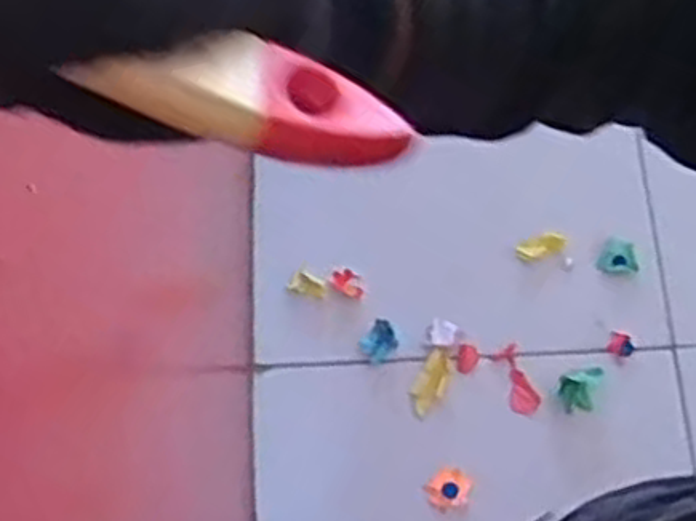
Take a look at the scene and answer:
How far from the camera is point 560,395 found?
140.7cm

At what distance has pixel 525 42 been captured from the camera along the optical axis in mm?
308

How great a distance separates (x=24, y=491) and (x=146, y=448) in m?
0.167

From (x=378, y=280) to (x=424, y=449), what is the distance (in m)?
0.254

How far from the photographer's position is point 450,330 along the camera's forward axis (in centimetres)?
145.5

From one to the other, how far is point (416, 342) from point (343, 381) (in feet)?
0.383

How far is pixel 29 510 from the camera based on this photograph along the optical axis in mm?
1296

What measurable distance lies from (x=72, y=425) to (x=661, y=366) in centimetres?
79.9

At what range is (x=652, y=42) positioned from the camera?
30.9cm

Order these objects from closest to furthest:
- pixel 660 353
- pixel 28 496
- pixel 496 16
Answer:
pixel 496 16
pixel 28 496
pixel 660 353

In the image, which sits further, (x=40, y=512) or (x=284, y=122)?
(x=40, y=512)

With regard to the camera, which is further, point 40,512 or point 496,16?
point 40,512

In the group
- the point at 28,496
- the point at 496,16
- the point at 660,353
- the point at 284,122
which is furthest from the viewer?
the point at 660,353

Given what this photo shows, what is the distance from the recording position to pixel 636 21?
308mm

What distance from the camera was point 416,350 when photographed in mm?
1437

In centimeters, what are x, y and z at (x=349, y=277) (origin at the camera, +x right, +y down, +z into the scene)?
(0.2, 2.4, 149.1)

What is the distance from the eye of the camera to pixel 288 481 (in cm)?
140.7

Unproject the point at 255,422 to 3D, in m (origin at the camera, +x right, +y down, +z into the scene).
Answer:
(-0.129, 0.226, 1.431)

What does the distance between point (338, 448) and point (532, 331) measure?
0.321m

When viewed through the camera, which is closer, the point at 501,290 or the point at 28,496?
the point at 28,496

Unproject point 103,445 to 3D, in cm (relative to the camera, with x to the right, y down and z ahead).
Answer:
(-32.4, 24.4, 135.2)

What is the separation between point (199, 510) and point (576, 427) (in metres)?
0.521

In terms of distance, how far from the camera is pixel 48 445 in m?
1.313
